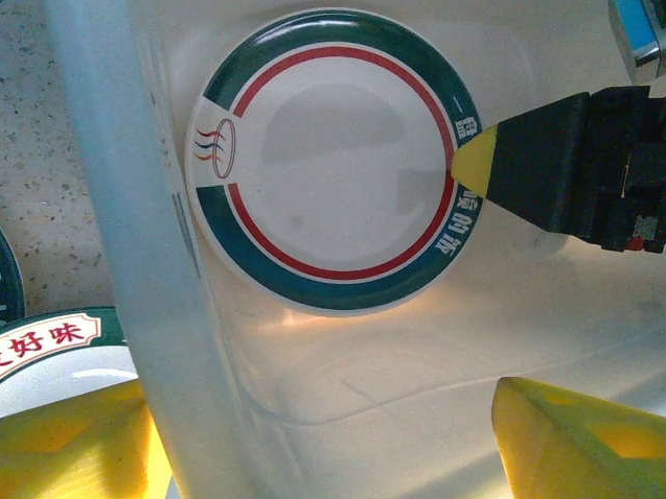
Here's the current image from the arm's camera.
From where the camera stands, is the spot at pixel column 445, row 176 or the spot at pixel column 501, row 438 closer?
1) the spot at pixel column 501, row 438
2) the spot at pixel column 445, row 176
1

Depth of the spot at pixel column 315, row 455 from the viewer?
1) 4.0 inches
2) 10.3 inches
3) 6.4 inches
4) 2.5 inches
2

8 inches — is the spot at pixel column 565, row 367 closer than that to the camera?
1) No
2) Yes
1

